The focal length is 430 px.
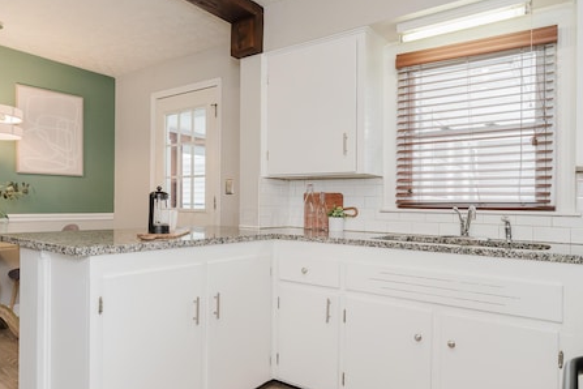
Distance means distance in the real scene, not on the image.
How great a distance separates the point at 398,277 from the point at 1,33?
3698 millimetres

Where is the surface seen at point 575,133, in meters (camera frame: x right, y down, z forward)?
(1.35, -0.28, 2.22)

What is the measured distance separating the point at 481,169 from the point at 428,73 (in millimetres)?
674

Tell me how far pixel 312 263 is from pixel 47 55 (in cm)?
341

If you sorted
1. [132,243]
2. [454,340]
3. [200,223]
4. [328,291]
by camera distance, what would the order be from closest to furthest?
[132,243], [454,340], [328,291], [200,223]

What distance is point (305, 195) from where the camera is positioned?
313 cm

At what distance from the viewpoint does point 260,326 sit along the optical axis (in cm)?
243

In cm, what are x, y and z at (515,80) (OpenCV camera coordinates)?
(123, -62, 256)

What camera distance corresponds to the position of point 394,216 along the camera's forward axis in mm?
2859

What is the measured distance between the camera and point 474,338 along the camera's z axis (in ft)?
6.41

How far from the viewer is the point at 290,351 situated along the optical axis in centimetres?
248

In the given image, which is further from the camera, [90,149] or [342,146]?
[90,149]

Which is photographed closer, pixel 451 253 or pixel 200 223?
pixel 451 253

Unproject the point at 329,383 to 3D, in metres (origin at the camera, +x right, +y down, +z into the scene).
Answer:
(0.20, 1.04, 2.33)

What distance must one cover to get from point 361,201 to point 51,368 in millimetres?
2088

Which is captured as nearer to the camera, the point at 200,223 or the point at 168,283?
the point at 168,283

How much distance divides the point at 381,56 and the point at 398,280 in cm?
151

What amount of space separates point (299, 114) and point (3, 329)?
316 cm

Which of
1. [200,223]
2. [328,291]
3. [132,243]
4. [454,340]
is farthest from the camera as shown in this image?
[200,223]

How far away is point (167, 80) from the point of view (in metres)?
4.25

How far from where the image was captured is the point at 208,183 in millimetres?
3906

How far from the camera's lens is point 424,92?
2816 mm

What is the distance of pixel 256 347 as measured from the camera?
7.89 feet
